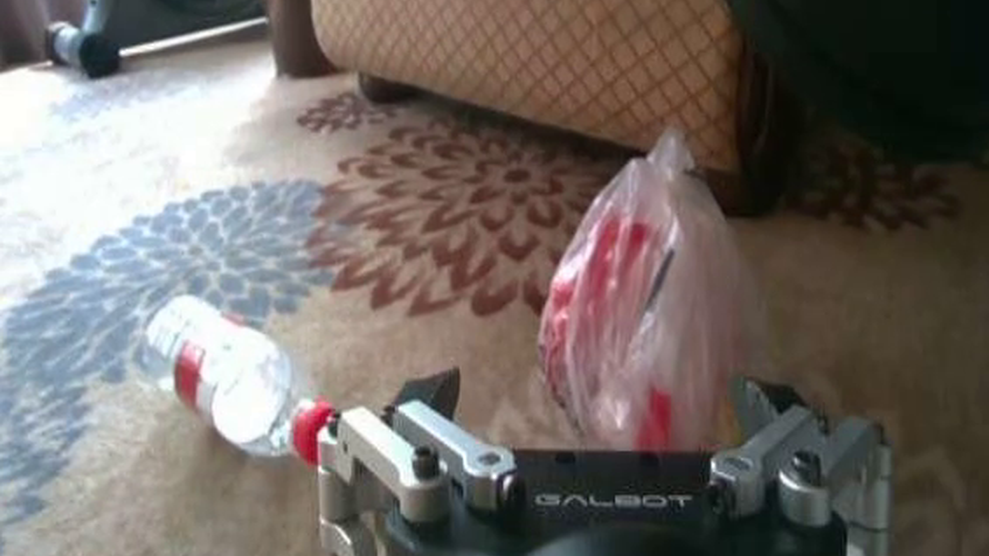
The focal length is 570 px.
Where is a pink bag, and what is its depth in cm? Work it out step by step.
Pixel: (638, 298)
Opposite edges: (542, 365), (741, 259)
Apparent span = sqrt((741 - 542)^2 + (365 - 259)^2) = 225 px
Real span: about 13.4 cm
Distance = focal length * real span / apparent span = 570 * 13.4 / 225 = 33.9 cm
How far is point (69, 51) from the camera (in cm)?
143.1
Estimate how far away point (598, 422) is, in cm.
31.8
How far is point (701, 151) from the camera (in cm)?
63.4
